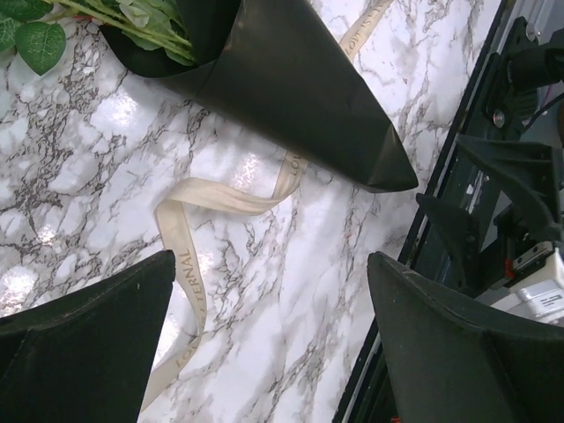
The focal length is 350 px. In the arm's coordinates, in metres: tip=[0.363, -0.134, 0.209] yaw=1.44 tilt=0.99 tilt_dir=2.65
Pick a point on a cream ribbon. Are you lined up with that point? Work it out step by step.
Cream ribbon: at (180, 239)
Where the gripper would land if it went straight down: (180, 240)
Error right in the picture ≈ 0.000 m
Error up in the picture ≈ 0.001 m
Picture right, in the arm's axes = (cos(yaw), sin(yaw)) = (cos(1.44), sin(1.44)) = (0.130, 0.991)
Picture up, in the arm's axes = (-sin(yaw), cos(yaw)) = (-0.991, 0.130)
Move = error right × picture right + error up × picture up = 0.000 × (0.130, 0.991) + 0.001 × (-0.991, 0.130) = (-0.001, 0.000) m
Goal = tip + move = (0.363, -0.134) + (-0.001, 0.000) = (0.362, -0.134) m
Distance to move = √((-0.001)² + 0.000²) = 0.001 m
Lined up (within 0.02 m)? 0.001 < 0.02, so yes
